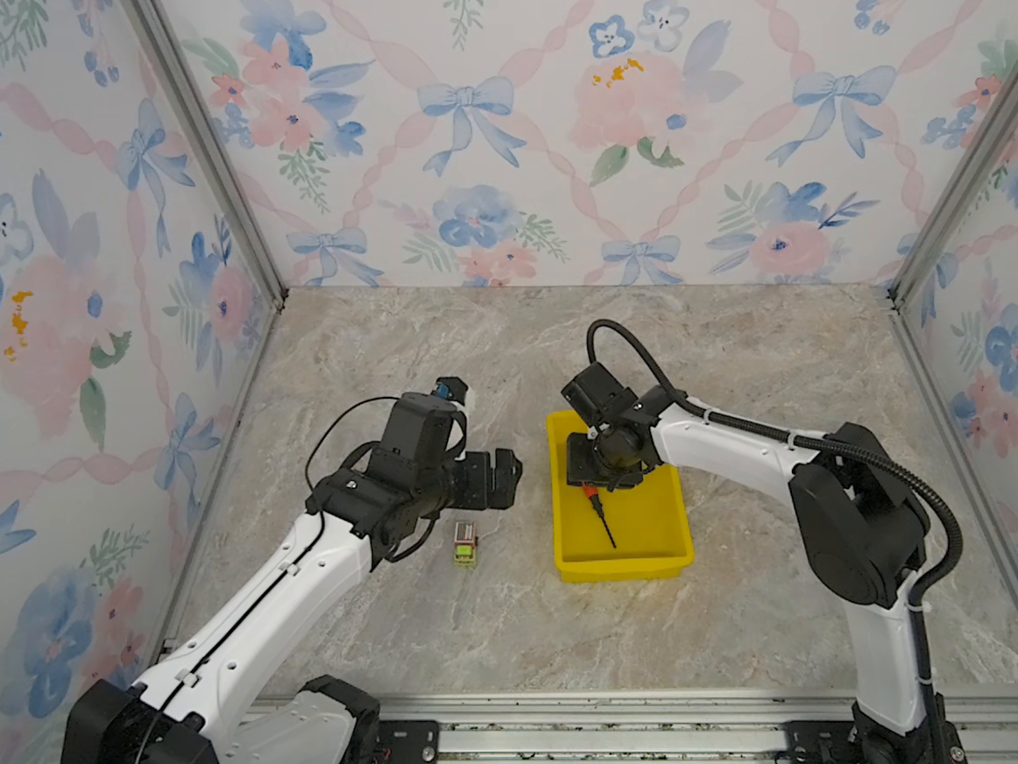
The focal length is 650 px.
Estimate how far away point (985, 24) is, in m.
0.881
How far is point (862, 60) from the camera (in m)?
0.926
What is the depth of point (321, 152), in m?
1.041
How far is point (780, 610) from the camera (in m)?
0.865
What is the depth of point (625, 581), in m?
0.889
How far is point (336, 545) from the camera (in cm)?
53.0
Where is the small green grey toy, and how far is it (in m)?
(466, 537), 0.889 m
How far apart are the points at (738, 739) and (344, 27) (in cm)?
104.1
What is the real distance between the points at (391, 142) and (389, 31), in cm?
17.1
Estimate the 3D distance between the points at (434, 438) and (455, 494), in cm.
10.2
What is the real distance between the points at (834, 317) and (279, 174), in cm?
99.0
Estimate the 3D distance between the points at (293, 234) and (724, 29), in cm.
78.1
